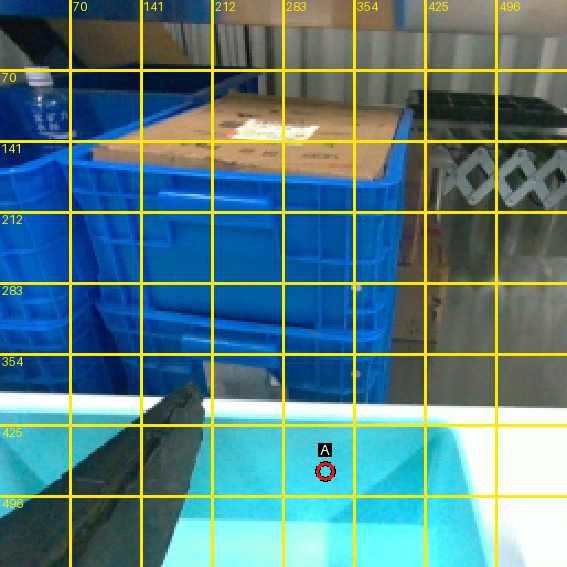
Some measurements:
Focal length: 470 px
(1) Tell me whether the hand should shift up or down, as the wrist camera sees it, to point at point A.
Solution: Down.
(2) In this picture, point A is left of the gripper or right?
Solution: Left.
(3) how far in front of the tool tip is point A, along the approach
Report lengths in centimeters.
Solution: Roughly 14.3 cm.
